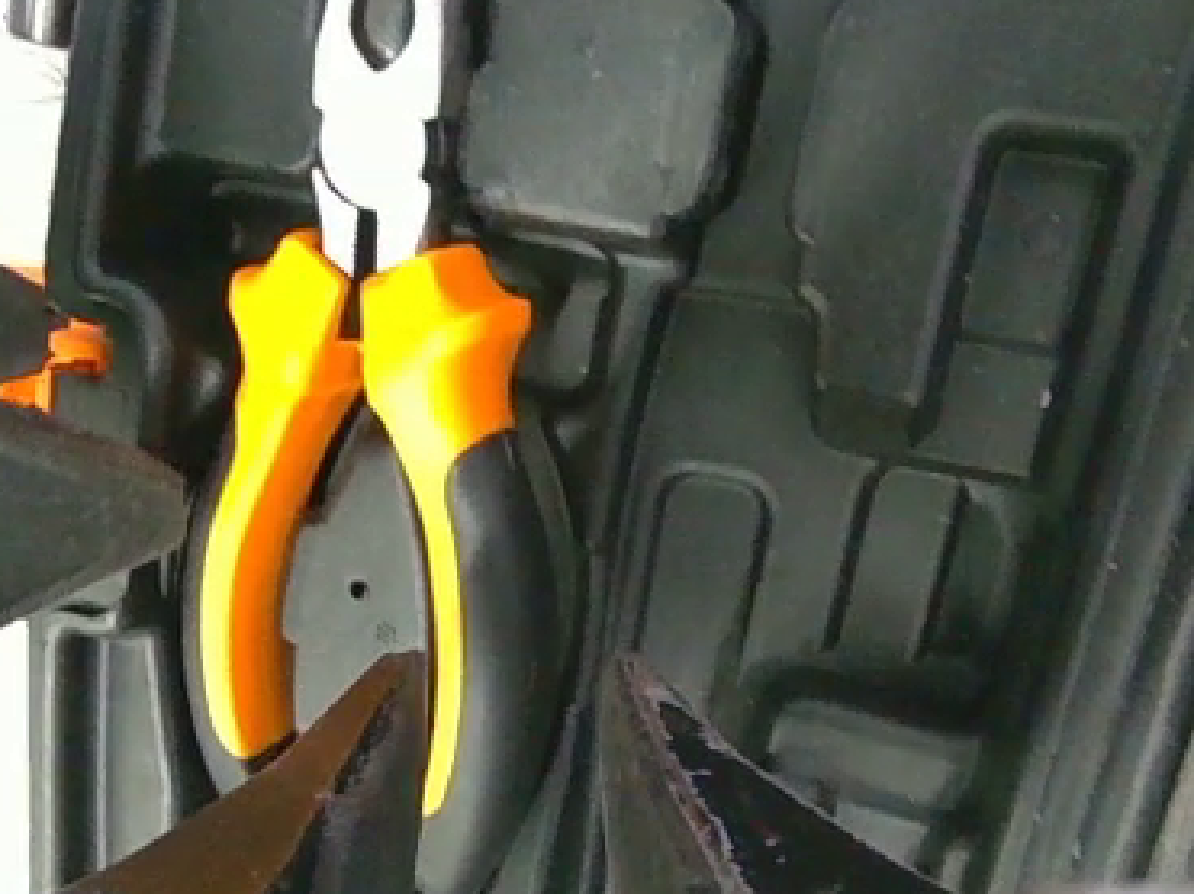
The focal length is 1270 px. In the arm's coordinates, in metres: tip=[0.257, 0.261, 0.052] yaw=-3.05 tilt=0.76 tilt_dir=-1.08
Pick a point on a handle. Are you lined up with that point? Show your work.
Handle: at (445, 332)
Where the gripper would land if it went straight down: (573, 633)
Offset right in the picture ~ -0.012 m
Offset up in the picture ~ 0.040 m
Picture right, in the arm's axes = (cos(yaw), sin(yaw)) = (cos(-3.05), sin(-3.05)) = (-0.996, -0.091)
Picture up, in the arm's axes = (-sin(yaw), cos(yaw)) = (0.091, -0.996)
Move = offset right * picture right + offset up * picture up = -0.012 * (-0.996, -0.091) + 0.040 * (0.091, -0.996) = (0.016, -0.039) m
Target = tip + move = (0.257, 0.261) + (0.016, -0.039) = (0.273, 0.222) m
Distance to move = sqrt(0.016**2 + (-0.039)**2) = 0.042 m
Lined up (within 0.02 m)? 0.042 >= 0.02, so no
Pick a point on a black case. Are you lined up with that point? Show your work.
Black case: at (996, 159)
Where the gripper would land if it went straight down: (573, 633)
Offset right in the picture ~ 0.051 m
Offset up in the picture ~ 0.061 m
Picture right, in the arm's axes = (cos(yaw), sin(yaw)) = (cos(-3.05), sin(-3.05)) = (-0.996, -0.091)
Picture up, in the arm's axes = (-sin(yaw), cos(yaw)) = (0.091, -0.996)
Move = offset right * picture right + offset up * picture up = 0.051 * (-0.996, -0.091) + 0.061 * (0.091, -0.996) = (-0.045, -0.065) m
Target = tip + move = (0.257, 0.261) + (-0.045, -0.065) = (0.212, 0.196) m
Distance to move = sqrt((-0.045)**2 + (-0.065)**2) = 0.079 m
Lined up (within 0.02 m)? 0.079 >= 0.02, so no
